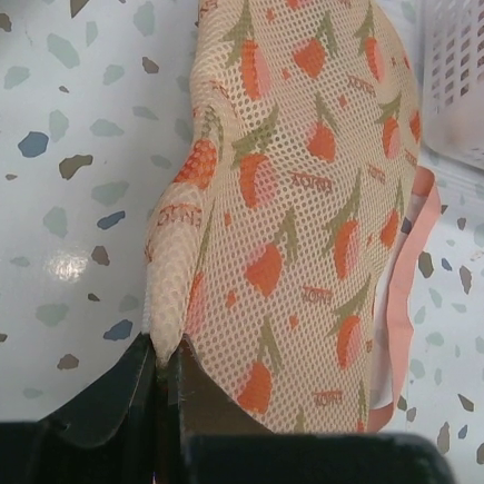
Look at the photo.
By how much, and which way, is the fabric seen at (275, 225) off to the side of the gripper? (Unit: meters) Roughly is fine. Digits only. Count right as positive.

0.05

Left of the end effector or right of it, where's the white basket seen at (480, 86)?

right

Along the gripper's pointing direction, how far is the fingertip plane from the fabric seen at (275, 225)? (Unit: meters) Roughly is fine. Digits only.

0.07

